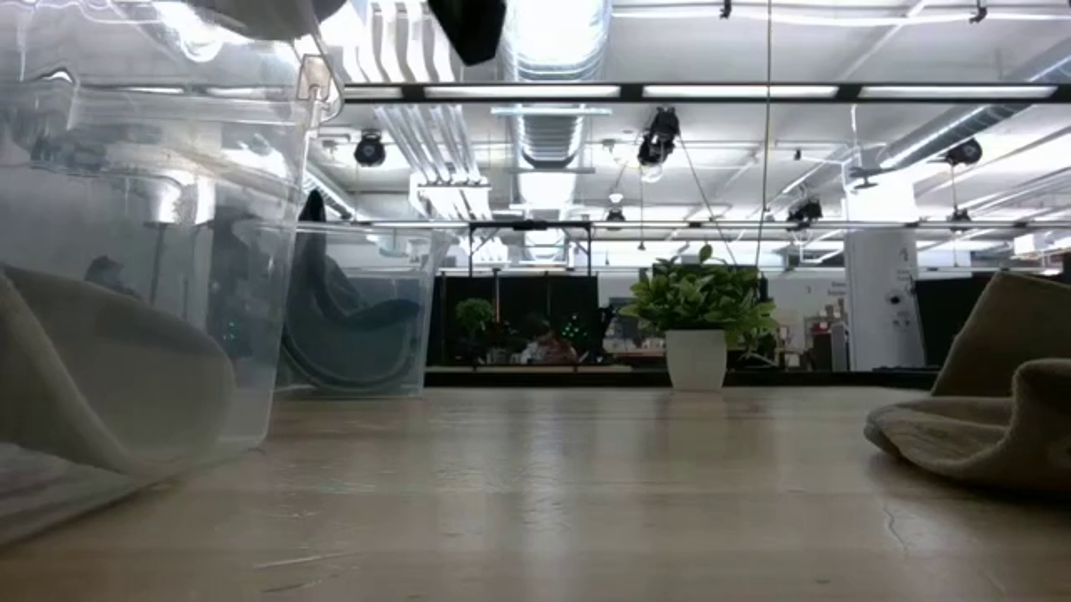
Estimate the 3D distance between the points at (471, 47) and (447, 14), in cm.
3.8
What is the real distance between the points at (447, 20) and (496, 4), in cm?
4.3
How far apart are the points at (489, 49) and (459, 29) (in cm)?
2.7
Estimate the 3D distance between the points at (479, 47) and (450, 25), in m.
0.031
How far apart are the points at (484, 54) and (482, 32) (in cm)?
1.8
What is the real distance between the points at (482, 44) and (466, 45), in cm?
2.0
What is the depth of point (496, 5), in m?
0.311
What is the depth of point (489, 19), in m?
0.307
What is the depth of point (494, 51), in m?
0.333
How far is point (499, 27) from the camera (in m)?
0.317
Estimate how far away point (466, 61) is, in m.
0.336
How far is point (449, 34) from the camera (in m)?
0.341
